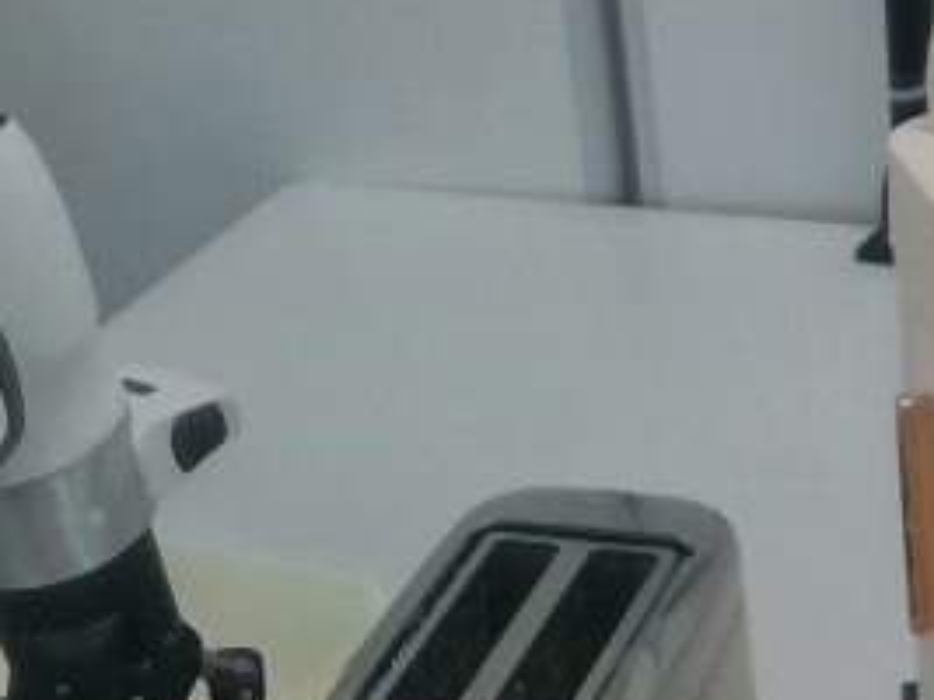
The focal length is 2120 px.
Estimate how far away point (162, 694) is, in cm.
88.7
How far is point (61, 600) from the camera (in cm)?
82.6
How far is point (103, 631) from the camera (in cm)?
83.8
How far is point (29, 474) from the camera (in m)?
0.791
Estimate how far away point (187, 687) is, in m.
0.886
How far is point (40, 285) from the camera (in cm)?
75.7
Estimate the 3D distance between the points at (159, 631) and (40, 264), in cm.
17.2
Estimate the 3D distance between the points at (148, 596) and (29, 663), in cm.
5.5
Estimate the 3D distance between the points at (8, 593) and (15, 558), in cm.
3.4
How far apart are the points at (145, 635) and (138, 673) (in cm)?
3.5
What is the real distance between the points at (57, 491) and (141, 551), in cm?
6.0
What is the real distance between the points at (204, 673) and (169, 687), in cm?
1.6
